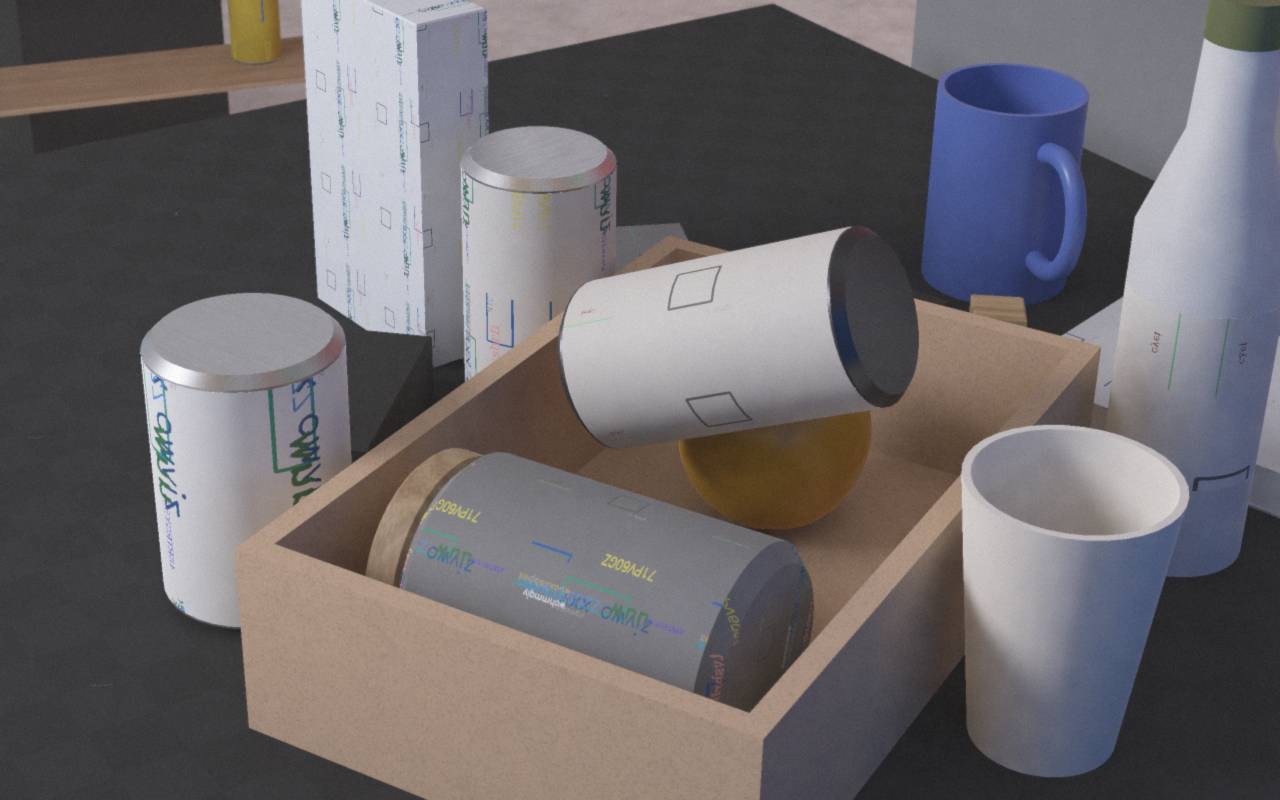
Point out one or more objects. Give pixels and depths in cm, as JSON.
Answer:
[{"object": "cup", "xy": [1060, 589], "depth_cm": 71.2}, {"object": "can", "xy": [531, 232], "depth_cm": 90.9}]

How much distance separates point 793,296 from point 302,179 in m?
0.505

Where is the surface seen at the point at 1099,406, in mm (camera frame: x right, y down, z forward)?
(200, 3, 953)

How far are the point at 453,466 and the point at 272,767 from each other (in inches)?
4.76

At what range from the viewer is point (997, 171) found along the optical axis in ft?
3.444

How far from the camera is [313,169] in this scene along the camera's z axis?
1.039 meters

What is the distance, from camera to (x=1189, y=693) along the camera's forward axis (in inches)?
31.64

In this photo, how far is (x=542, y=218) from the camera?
35.66 inches

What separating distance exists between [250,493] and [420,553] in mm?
83

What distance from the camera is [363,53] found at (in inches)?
38.24

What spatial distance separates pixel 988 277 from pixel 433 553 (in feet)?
1.400

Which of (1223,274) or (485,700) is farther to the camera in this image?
(1223,274)

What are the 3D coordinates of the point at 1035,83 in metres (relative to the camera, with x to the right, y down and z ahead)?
(0.198, -0.158, 1.096)

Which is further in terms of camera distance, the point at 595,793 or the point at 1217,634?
the point at 1217,634

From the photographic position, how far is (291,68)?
2887 mm

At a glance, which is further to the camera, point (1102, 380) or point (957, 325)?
point (1102, 380)

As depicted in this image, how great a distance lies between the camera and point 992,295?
1.080 metres

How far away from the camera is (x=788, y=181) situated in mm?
1215
